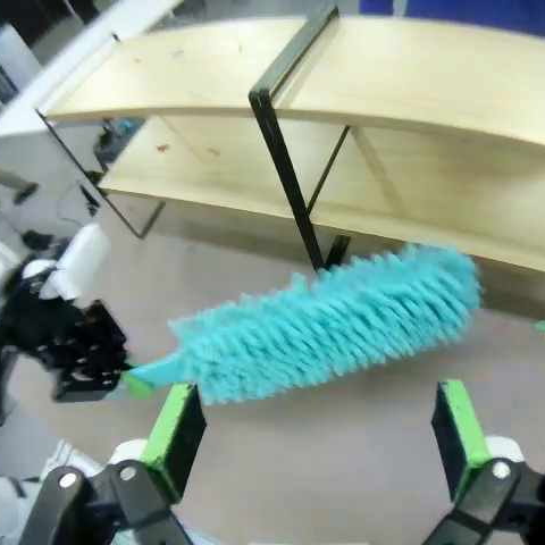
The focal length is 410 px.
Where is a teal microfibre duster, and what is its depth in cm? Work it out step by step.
Pixel: (372, 311)
Edge pixels: (292, 284), (322, 381)
Size in pixels = sqrt((322 - 292)^2 + (381 - 284)^2) = 102 px
Real size ≈ 9.5 cm
Distance from the camera = focal length * real size / size in pixels = 410 * 9.5 / 102 = 38.2 cm
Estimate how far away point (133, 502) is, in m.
0.082
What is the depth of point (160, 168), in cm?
63.4
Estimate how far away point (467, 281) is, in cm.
35.4
